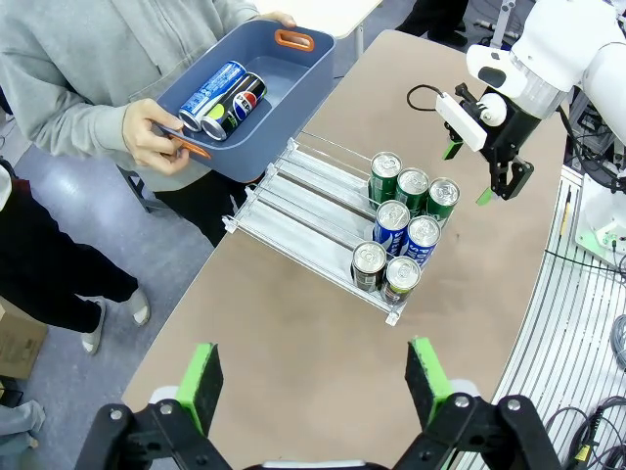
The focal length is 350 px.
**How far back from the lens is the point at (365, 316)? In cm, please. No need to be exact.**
61 cm

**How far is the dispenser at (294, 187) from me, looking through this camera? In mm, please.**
719 mm

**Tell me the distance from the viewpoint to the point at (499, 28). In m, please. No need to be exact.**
1.36 m

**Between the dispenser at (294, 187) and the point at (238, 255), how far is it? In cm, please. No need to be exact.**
18 cm

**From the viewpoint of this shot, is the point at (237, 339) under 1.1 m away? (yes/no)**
yes

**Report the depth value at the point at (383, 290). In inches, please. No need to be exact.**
22 in

